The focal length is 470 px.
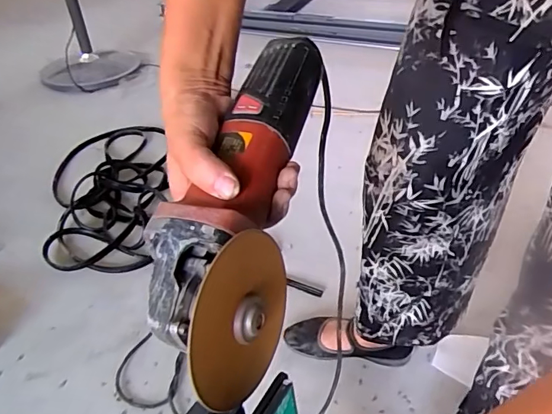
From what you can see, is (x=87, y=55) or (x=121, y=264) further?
(x=87, y=55)

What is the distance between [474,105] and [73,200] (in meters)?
1.17

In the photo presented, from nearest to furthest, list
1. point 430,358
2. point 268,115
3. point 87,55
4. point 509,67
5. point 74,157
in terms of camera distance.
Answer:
point 268,115 → point 509,67 → point 430,358 → point 74,157 → point 87,55

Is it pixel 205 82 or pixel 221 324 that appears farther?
pixel 205 82

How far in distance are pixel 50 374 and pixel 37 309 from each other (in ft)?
0.69

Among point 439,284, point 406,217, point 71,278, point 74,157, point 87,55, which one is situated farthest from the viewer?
point 87,55

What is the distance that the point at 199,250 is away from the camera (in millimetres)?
293

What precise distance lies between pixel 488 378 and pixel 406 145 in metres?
0.29

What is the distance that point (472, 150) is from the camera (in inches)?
21.09

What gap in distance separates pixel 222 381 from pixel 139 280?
0.95m

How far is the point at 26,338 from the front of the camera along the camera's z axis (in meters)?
1.04

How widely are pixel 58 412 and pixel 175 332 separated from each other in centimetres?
78.8

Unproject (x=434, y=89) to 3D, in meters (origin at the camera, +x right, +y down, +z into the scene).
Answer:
(0.170, -0.126, 0.496)

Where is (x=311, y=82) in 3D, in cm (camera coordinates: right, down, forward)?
(2.9, -10.1, 37.8)

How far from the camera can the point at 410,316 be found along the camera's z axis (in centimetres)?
80.8

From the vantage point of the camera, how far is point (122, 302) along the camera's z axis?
1.11 m

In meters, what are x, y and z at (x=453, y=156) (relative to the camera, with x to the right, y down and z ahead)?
(0.205, -0.058, 0.534)

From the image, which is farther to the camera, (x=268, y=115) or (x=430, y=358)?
(x=430, y=358)

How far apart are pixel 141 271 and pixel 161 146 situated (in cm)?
63.3

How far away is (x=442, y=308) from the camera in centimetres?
78.6

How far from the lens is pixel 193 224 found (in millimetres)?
289

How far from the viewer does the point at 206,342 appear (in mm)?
245

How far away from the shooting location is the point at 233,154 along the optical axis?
328 mm
